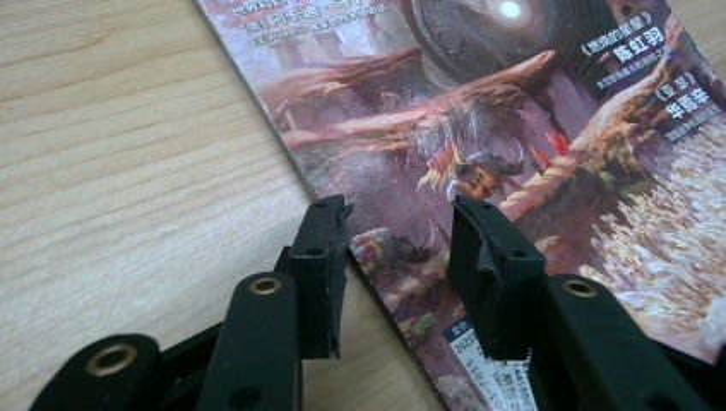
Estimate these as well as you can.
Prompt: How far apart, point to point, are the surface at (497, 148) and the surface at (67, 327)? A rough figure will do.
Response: 14 cm

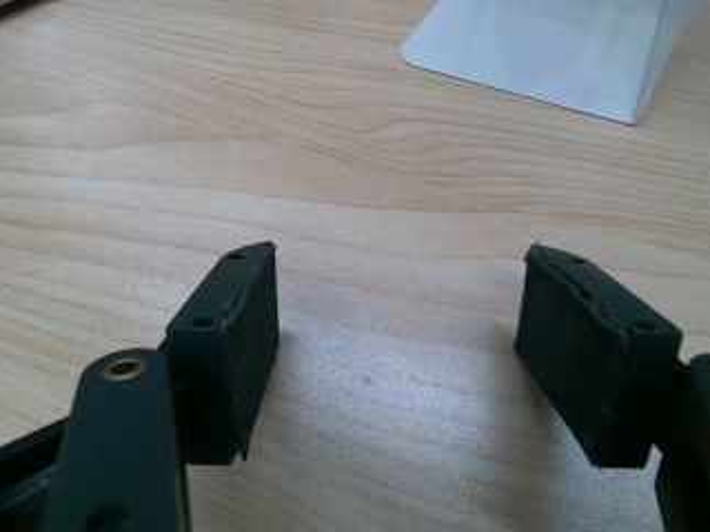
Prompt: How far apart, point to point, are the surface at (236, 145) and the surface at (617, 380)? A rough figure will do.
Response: 12 cm

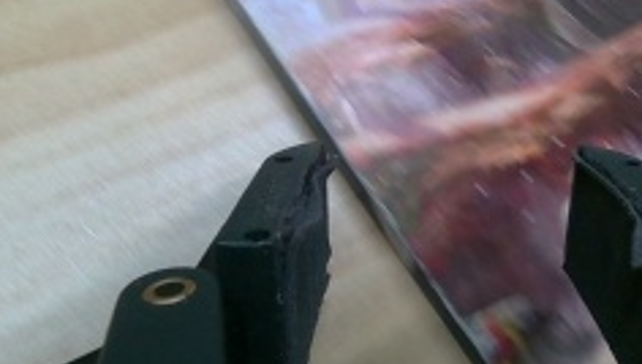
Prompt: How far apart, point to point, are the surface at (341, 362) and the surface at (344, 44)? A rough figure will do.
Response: 7 cm

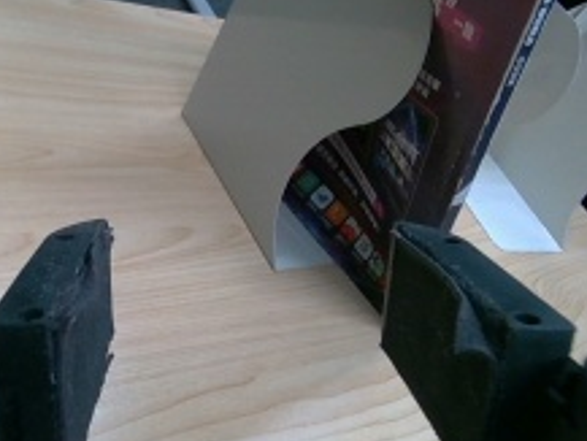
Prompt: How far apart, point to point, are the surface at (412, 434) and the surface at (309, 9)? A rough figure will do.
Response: 23 cm

